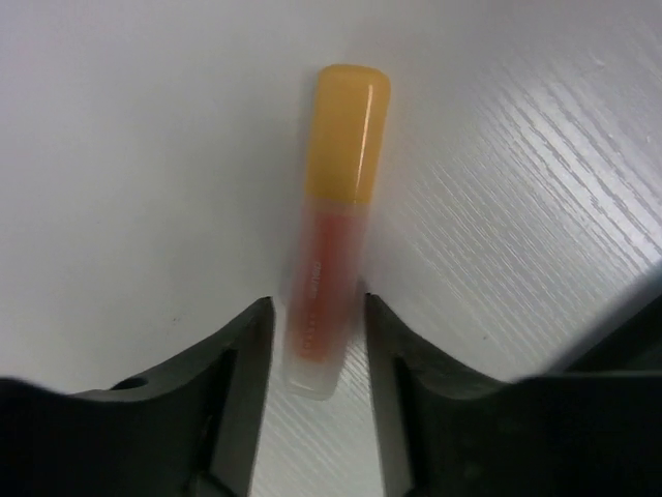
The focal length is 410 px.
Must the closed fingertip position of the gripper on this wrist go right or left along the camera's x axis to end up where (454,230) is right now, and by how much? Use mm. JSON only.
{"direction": "right", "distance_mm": 48}

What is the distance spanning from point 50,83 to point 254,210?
0.10 metres

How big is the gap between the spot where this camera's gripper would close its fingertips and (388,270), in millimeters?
28

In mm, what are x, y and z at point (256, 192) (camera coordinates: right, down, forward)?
(-29, -23, 155)

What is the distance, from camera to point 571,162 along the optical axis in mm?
132

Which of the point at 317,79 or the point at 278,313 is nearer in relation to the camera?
the point at 317,79

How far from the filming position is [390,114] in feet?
0.46

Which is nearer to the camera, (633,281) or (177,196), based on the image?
(633,281)

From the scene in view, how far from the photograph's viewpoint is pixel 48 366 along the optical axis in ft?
0.64

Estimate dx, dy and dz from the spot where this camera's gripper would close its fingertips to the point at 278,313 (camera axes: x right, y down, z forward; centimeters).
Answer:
(-1.7, 0.6, 1.5)

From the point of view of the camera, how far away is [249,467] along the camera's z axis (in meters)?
0.11

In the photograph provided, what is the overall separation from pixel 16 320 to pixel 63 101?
0.11m

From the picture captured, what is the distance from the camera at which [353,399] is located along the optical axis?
16.7 cm

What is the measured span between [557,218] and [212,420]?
0.12 m

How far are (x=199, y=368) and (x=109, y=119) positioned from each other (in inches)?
4.91

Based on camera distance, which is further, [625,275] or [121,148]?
[121,148]

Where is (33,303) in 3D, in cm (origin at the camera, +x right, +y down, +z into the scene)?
(-14.0, 2.4, 18.9)

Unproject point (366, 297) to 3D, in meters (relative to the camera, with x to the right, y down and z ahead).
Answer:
(0.012, 0.016, 0.145)

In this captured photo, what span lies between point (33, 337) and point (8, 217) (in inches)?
2.26

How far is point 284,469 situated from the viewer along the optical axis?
182 millimetres

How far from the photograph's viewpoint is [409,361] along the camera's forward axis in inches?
3.38

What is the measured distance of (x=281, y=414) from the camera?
0.17 meters

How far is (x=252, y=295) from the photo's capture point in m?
0.17

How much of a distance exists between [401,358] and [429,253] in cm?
6.7

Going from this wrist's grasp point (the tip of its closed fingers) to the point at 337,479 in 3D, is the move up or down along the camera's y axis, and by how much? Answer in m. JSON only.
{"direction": "down", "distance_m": 0.081}
